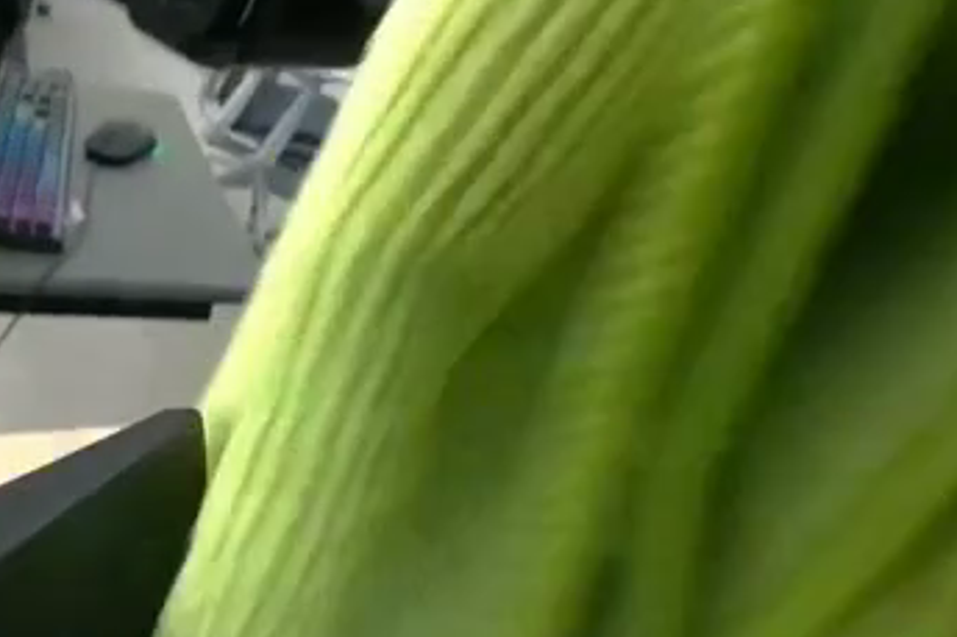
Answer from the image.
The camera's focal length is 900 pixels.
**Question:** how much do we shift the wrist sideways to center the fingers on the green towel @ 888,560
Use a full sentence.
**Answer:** Laterally, the green towel @ 888,560 lies away from the gripper tips by 22 millimeters right.

